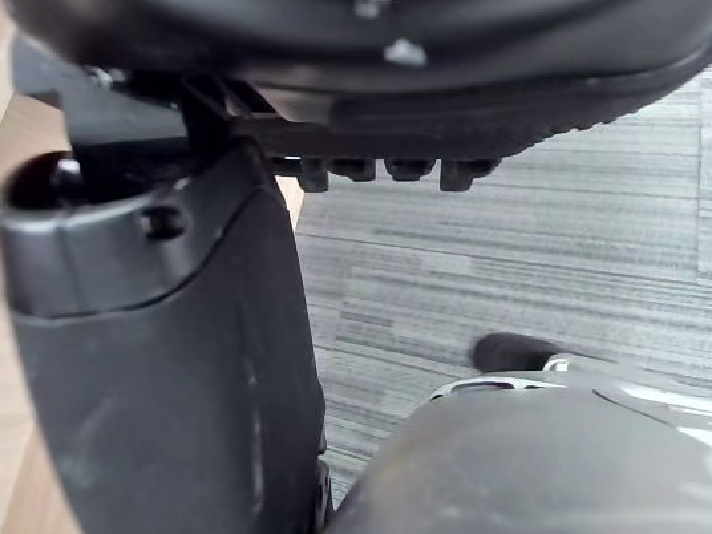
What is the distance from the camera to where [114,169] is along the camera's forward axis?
2.24 inches

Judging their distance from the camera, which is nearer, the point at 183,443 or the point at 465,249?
the point at 183,443

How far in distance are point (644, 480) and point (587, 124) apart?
0.092 meters

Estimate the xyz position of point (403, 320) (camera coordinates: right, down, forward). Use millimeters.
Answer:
(72, 82, 621)

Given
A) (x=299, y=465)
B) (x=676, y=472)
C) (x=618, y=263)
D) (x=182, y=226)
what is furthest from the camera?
(x=618, y=263)

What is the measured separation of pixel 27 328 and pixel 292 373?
4.1 cm

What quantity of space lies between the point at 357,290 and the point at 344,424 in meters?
0.207

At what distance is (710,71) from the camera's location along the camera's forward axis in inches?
21.30

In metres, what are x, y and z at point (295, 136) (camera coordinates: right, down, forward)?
(-0.012, -0.026, 0.078)

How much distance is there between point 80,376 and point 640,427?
13.3cm

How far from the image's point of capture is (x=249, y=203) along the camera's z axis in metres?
0.064

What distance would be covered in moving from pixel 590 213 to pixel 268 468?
23.88 inches

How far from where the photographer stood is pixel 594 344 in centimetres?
53.5

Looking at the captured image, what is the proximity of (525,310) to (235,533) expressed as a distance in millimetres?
564

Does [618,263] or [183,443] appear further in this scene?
[618,263]

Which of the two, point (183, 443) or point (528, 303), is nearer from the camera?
point (183, 443)

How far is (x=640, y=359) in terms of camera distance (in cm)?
51.7

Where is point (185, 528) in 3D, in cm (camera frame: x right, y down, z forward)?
(-2.5, 3.9, 6.0)

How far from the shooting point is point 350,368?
636 millimetres

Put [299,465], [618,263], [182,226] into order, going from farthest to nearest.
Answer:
[618,263] → [299,465] → [182,226]

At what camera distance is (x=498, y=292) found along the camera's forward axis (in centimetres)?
58.2

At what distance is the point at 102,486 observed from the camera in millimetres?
55

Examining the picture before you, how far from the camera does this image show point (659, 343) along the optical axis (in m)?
0.514
